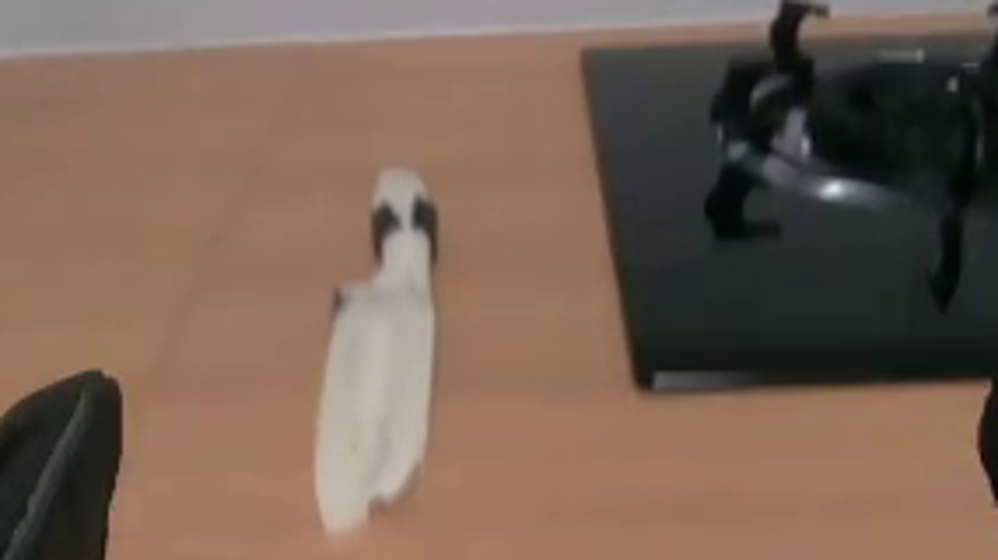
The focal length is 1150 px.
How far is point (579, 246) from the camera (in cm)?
50.9
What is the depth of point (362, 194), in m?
0.563
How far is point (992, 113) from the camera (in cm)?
57.6
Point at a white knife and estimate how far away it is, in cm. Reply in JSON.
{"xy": [376, 407], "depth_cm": 39.8}
